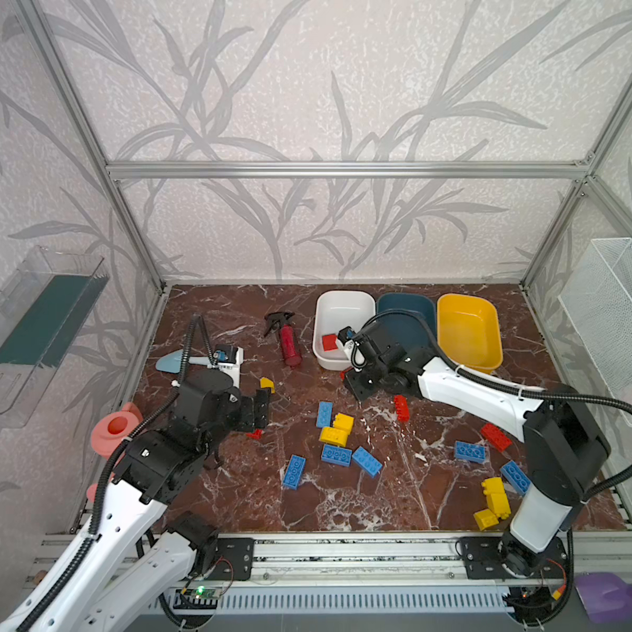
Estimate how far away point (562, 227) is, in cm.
107.9
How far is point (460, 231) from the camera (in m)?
1.139
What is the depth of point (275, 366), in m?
1.038
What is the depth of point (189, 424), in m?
0.512
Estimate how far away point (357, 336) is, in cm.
71.0
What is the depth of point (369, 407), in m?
0.960
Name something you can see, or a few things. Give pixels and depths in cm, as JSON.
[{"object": "yellow curved brick", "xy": [335, 436], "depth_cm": 89.2}, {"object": "yellow square brick", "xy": [342, 420], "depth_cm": 91.1}, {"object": "yellow small brick", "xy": [485, 519], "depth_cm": 77.5}, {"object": "blue brick upright", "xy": [324, 412], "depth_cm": 95.0}, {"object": "blue brick centre low", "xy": [335, 454], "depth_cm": 86.3}, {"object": "blue brick", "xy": [294, 473], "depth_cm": 83.8}]
